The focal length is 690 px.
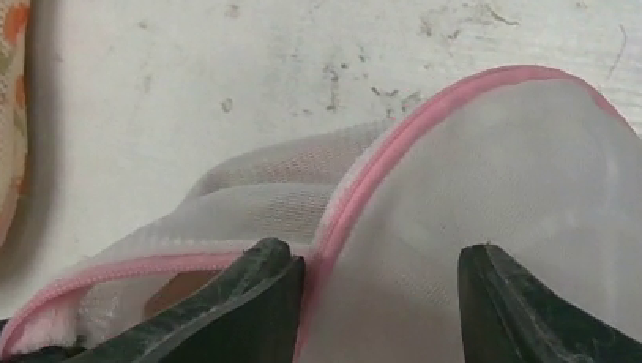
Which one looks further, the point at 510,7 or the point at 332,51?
the point at 332,51

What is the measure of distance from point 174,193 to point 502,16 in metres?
0.186

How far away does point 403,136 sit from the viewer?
152 mm

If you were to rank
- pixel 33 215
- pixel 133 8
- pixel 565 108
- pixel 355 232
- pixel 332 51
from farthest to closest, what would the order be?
pixel 33 215
pixel 133 8
pixel 332 51
pixel 565 108
pixel 355 232

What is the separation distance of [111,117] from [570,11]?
0.250m

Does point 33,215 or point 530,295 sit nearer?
point 530,295

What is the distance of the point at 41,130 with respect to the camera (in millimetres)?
419

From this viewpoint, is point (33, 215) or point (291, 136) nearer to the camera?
point (291, 136)

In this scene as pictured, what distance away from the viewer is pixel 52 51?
16.38 inches

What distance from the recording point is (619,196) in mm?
182

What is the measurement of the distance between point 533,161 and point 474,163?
0.061ft

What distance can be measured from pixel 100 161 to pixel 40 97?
0.223 ft

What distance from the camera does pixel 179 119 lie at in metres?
0.356

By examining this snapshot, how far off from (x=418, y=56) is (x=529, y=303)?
0.193 m

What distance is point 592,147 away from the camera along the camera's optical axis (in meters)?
0.179

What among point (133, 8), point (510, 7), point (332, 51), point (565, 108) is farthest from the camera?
point (133, 8)

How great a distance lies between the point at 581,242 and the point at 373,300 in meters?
0.062

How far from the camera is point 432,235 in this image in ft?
0.505

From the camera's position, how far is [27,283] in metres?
0.418

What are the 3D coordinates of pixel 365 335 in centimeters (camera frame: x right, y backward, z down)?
(1.0, -14.9, 3.3)

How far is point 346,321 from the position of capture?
0.147 m

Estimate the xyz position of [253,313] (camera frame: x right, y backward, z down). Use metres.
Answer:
(-0.010, -0.103, 0.019)

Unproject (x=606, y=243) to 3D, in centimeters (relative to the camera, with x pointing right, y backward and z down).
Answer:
(7.6, -17.6, 1.7)
